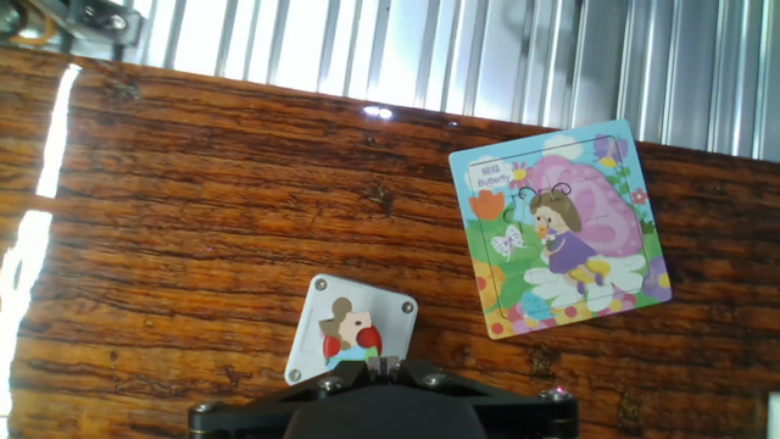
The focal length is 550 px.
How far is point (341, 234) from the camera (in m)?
0.424
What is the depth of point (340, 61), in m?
0.441
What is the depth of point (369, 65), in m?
0.442
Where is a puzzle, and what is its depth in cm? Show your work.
Position in the image: (558, 223)
Edges: (540, 136), (581, 319)
Size in the image = sqrt((581 - 540)^2 + (319 - 136)^2) = 188 px
Real size: about 14.6 cm
Depth = focal length * real size / size in the image = 550 * 14.6 / 188 = 42.7 cm
